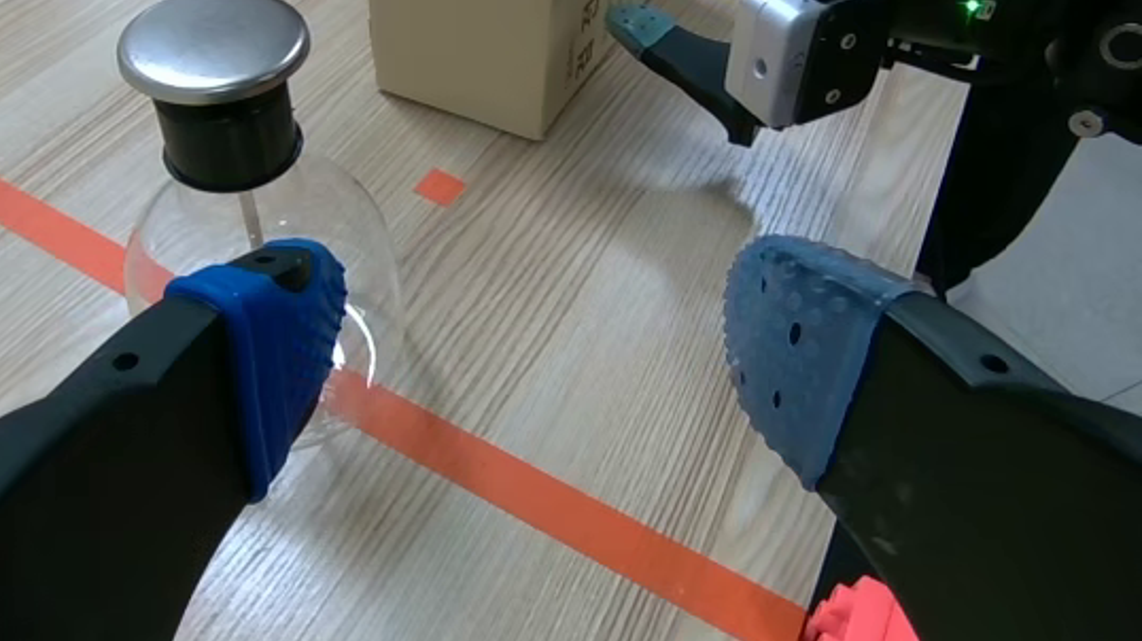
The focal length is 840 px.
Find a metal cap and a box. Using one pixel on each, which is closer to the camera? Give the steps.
Metal cap: pixel (223, 45), depth: about 21.4 cm
Box: pixel (489, 32), depth: about 38.0 cm
Comparison: 21.4 < 38.0
Closer to the camera: metal cap
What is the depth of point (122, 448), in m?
0.09
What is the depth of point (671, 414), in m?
0.31
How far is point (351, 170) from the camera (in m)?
0.40
